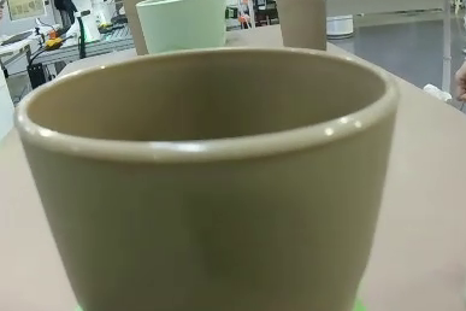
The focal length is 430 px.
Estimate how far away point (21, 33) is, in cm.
310.3
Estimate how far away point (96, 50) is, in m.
2.348
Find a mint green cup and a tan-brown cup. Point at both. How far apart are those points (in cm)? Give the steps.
Mint green cup: at (183, 21), depth ≈ 39.5 cm
Tan-brown cup: at (196, 174), depth ≈ 5.6 cm
Difference across the image ≈ 12.5 cm
Depth difference = 39.5 - 5.6 = 33.9 cm
Distance = √(difference across the image² + depth difference²) = √(12.5² + 33.9²) = 36.1 cm
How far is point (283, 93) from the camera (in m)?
0.113
